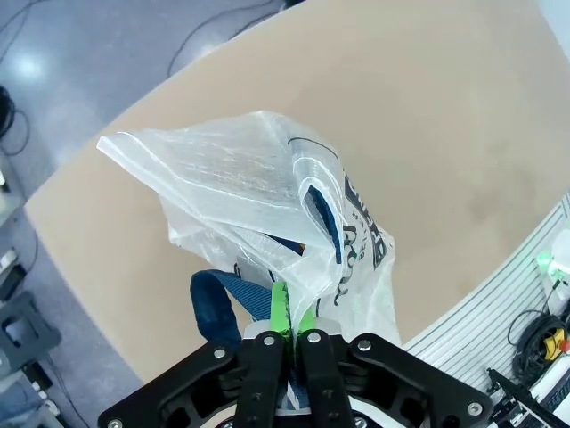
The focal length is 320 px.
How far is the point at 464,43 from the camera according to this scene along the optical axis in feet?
1.579

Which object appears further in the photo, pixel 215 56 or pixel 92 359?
pixel 92 359

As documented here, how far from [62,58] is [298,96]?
1.502 meters

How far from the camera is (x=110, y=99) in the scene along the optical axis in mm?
1270

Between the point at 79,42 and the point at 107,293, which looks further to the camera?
the point at 79,42

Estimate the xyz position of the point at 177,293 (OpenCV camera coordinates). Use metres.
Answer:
(-0.173, 0.123, 0.496)

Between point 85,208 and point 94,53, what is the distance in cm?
124.2

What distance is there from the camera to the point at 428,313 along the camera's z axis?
1.745 feet

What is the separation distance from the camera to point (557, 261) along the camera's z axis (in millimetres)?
673

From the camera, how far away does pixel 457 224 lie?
51.7 centimetres

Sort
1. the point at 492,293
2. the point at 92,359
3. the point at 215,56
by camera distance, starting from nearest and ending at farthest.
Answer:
the point at 215,56 → the point at 492,293 → the point at 92,359

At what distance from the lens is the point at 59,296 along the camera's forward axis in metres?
1.383

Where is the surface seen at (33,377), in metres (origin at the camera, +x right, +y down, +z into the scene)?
(-1.556, 0.988, 1.381)

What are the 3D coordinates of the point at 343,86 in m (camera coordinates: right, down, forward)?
(0.093, -0.206, 0.475)

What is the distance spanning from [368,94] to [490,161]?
0.267 metres

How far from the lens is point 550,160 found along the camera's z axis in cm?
52.5

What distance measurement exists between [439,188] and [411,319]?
0.775 feet

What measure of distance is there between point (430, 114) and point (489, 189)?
0.183 metres

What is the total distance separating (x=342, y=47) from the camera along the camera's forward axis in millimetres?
467

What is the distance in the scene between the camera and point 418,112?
0.489 meters

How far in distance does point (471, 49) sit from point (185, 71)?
521 millimetres

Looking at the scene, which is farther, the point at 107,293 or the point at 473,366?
the point at 473,366

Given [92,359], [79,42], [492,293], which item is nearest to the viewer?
[492,293]
